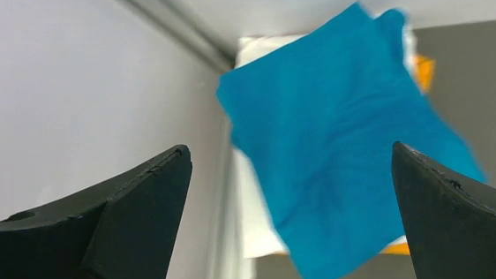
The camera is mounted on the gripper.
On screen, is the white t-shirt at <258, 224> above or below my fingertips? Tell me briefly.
In the picture, the white t-shirt at <258, 224> is below the fingertips.

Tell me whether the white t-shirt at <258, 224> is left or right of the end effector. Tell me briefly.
Hmm, left.

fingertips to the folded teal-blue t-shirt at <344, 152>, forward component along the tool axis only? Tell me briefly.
Approx. 7.3 cm.

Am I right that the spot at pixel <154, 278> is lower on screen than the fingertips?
Yep.

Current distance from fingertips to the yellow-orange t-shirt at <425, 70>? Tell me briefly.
About 25.8 cm.

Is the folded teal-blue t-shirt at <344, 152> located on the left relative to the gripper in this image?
Nope.

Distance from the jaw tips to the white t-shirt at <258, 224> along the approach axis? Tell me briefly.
Around 4.1 cm forward.

